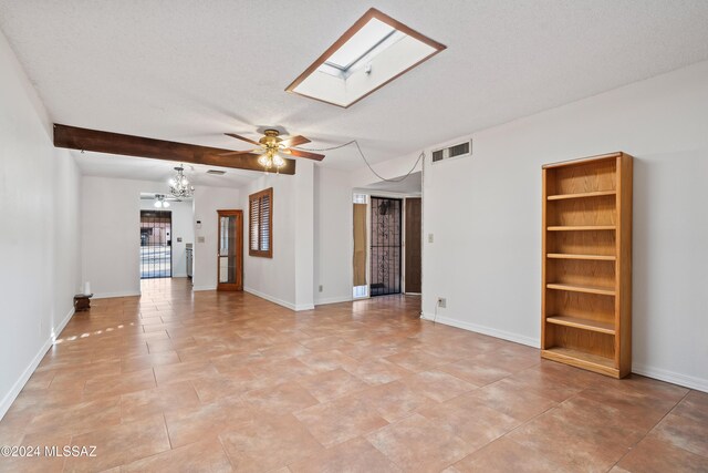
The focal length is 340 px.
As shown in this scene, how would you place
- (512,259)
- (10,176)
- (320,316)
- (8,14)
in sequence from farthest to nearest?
(320,316)
(512,259)
(10,176)
(8,14)

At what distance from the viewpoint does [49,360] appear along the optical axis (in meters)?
3.41

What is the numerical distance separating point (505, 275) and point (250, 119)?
3.49 metres

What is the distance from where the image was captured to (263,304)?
6.52 metres

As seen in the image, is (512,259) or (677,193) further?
(512,259)

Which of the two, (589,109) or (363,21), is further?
(589,109)

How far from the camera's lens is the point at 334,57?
3090 millimetres

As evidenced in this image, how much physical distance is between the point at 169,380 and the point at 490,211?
3.87 meters

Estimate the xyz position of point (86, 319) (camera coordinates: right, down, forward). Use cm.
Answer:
(-408, 127, 527)

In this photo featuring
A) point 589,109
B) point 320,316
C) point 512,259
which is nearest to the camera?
point 589,109

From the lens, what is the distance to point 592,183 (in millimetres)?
3379

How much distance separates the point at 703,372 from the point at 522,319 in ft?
4.88

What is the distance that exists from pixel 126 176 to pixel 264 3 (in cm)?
674

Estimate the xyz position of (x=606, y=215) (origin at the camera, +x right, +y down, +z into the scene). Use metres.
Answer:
(2.40, -0.20, 3.28)

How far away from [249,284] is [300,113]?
5.25 m

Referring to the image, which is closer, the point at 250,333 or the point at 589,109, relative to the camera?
the point at 589,109

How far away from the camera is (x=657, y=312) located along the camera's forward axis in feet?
9.79

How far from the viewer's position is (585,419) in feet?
7.59

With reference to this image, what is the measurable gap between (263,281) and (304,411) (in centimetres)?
505

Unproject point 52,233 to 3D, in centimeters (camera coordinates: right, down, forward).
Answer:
(-354, -4, 405)

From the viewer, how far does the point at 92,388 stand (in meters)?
2.80

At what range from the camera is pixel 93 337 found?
4273 mm

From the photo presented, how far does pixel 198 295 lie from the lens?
761 cm
